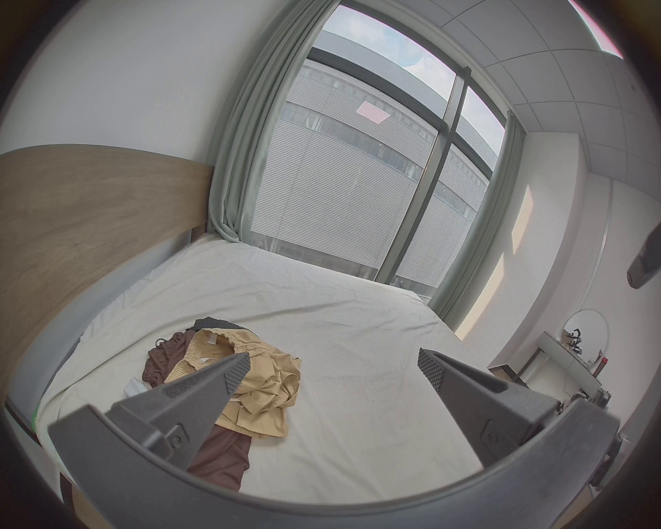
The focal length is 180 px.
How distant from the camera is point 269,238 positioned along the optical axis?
4.529 feet

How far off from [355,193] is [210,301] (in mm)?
1280

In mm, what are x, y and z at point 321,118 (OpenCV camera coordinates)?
(-70, -1099, 1110)

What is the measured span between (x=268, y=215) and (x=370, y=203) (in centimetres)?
85.4

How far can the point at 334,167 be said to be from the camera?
1290 millimetres

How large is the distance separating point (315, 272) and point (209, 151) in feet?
3.612

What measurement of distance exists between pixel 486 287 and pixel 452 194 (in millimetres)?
1141

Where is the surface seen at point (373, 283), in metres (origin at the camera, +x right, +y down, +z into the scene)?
(0.383, 0.166, 1.547)

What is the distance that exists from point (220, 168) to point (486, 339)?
2822mm

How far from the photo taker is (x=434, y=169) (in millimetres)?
1337

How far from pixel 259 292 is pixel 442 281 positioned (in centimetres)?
187.0

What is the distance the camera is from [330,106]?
1.084m

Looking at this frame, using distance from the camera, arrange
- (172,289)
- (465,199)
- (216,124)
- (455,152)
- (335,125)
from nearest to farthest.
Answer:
1. (172,289)
2. (216,124)
3. (335,125)
4. (455,152)
5. (465,199)

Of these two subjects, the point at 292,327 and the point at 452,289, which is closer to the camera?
the point at 292,327

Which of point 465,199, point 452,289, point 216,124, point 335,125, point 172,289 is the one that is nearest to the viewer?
point 172,289

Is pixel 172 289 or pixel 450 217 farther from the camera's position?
pixel 450 217

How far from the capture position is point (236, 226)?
3.859 ft

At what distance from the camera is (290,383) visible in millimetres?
413

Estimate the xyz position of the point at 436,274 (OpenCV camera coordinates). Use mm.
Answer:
(1178, 110, 1798)

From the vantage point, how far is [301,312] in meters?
0.791

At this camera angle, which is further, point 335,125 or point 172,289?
point 335,125

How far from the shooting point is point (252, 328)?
58.7 centimetres

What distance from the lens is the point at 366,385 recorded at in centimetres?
53.9
